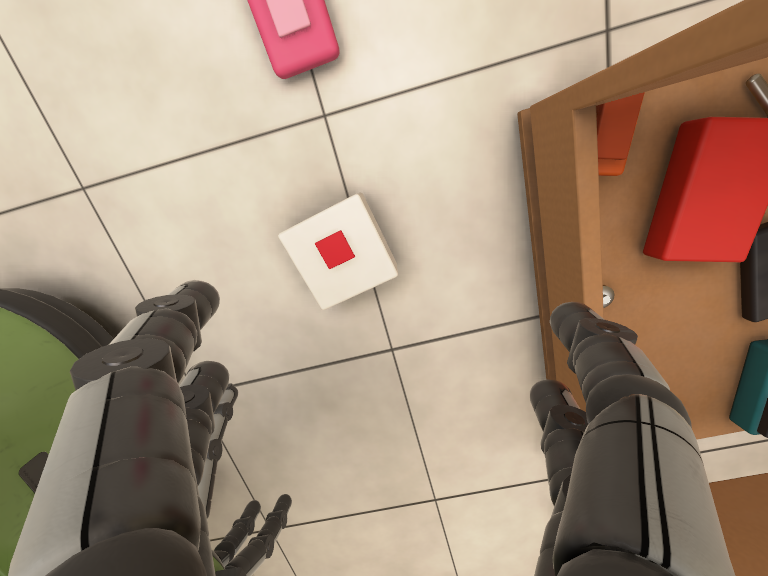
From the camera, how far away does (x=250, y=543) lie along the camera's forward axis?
0.921ft

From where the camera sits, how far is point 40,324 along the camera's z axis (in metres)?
0.34

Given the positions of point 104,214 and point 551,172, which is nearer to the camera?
point 551,172

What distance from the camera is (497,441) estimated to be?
0.49 m

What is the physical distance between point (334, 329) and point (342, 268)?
0.375 ft

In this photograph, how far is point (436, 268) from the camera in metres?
0.40

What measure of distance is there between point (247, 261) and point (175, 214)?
0.322ft

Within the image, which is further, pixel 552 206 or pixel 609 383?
pixel 552 206

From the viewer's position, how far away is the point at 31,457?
28.6 centimetres

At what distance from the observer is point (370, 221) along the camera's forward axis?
0.33m

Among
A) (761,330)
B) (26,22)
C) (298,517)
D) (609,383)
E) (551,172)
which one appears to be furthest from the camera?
(298,517)

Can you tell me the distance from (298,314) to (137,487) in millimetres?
391

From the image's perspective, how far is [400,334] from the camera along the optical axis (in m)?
0.43

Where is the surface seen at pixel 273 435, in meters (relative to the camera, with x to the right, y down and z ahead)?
(-0.172, 0.230, 0.493)

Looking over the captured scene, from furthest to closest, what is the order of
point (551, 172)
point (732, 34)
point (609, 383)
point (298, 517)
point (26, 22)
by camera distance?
point (298, 517), point (26, 22), point (551, 172), point (732, 34), point (609, 383)

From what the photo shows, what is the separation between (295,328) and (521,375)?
327 mm

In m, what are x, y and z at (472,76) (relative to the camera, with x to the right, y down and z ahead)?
(0.093, -0.223, 0.332)

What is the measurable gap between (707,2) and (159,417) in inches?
21.00

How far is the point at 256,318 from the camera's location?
42.6cm

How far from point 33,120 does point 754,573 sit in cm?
89.1

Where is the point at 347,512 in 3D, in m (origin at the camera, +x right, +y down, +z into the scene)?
(-0.063, 0.389, 0.548)

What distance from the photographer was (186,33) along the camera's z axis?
32.1cm
